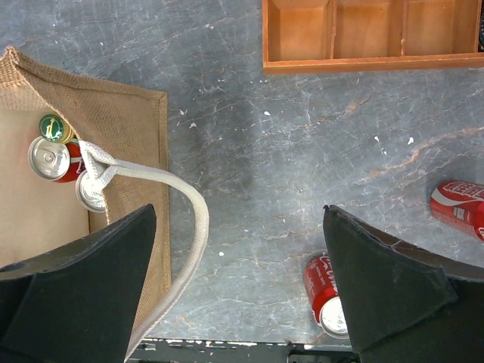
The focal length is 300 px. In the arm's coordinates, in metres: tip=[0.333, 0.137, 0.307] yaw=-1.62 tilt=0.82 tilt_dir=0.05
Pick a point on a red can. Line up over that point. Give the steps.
Red can: at (56, 162)
Spot straight below the gripper: (261, 178)
Offset right in the picture ≈ -0.237 m
Offset up in the picture ≈ 0.025 m
Picture right, in the arm's axes = (cos(yaw), sin(yaw)) = (cos(-1.62), sin(-1.62)) = (-0.049, -0.999)
Picture up, in the arm's axes = (-sin(yaw), cos(yaw)) = (0.999, -0.049)
Move = offset right * picture right + offset up * picture up = -0.237 * (-0.049, -0.999) + 0.025 * (0.999, -0.049) = (0.037, 0.236) m
Goal = tip + move = (0.333, 0.137) + (0.037, 0.236) = (0.370, 0.373) m
Length of the move = sqrt(0.037^2 + 0.236^2) = 0.239 m
Already lined up (within 0.02 m)? 0.239 >= 0.02, so no
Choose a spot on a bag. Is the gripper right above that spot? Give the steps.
Bag: at (119, 119)
Spot straight below the gripper: (261, 178)
Offset right in the picture ≈ -0.146 m
Offset up in the picture ≈ 0.071 m
Picture right, in the arm's axes = (cos(yaw), sin(yaw)) = (cos(-1.62), sin(-1.62)) = (-0.049, -0.999)
Picture up, in the arm's axes = (-sin(yaw), cos(yaw)) = (0.999, -0.049)
Move = offset right * picture right + offset up * picture up = -0.146 * (-0.049, -0.999) + 0.071 * (0.999, -0.049) = (0.078, 0.142) m
Goal = tip + move = (0.333, 0.137) + (0.078, 0.142) = (0.411, 0.279) m
Length of the move = sqrt(0.078^2 + 0.142^2) = 0.162 m
Lined up (within 0.02 m)? 0.162 >= 0.02, so no
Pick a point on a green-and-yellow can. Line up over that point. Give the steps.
Green-and-yellow can: at (56, 130)
Spot straight below the gripper: (261, 178)
Offset right in the picture ≈ -0.177 m
Offset up in the picture ≈ 0.054 m
Picture right, in the arm's axes = (cos(yaw), sin(yaw)) = (cos(-1.62), sin(-1.62)) = (-0.049, -0.999)
Picture up, in the arm's axes = (-sin(yaw), cos(yaw)) = (0.999, -0.049)
Move = offset right * picture right + offset up * picture up = -0.177 * (-0.049, -0.999) + 0.054 * (0.999, -0.049) = (0.063, 0.174) m
Goal = tip + move = (0.333, 0.137) + (0.063, 0.174) = (0.396, 0.311) m
Length of the move = sqrt(0.063^2 + 0.174^2) = 0.185 m
Already lined up (within 0.02 m)? 0.185 >= 0.02, so no
